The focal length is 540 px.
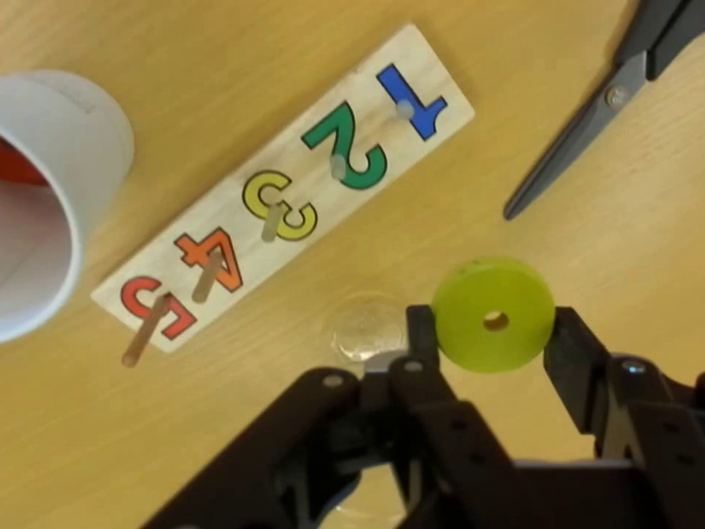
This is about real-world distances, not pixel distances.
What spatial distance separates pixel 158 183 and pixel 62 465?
0.214m

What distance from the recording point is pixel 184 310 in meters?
0.301

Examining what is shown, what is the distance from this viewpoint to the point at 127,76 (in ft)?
0.834

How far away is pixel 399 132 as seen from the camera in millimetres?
262

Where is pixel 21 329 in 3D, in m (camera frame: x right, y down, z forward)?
(-0.110, 0.022, 0.189)

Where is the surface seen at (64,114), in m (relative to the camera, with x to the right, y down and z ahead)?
(-0.101, -0.053, 0.199)

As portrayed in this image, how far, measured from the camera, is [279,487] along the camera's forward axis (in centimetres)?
9.1

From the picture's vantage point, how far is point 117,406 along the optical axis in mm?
346

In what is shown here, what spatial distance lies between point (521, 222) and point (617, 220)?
0.057 m

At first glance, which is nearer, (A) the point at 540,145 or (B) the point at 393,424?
(B) the point at 393,424

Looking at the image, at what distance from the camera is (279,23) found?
245 millimetres

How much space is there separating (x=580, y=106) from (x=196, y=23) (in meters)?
0.188

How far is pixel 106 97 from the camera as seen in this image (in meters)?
0.250

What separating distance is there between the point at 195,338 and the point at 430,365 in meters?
0.228

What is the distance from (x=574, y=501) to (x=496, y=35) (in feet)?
0.733

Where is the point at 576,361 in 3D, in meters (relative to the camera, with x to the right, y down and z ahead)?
(0.059, 0.026, 0.139)

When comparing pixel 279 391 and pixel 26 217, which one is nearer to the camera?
pixel 26 217

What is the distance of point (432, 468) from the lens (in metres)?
0.089

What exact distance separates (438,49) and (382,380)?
182mm

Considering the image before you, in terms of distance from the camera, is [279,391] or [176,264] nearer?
[176,264]

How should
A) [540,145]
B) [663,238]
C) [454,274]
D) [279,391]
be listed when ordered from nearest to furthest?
[454,274]
[540,145]
[663,238]
[279,391]

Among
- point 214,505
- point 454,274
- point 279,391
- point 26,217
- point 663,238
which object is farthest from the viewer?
point 279,391

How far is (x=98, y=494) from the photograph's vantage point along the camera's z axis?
382 mm
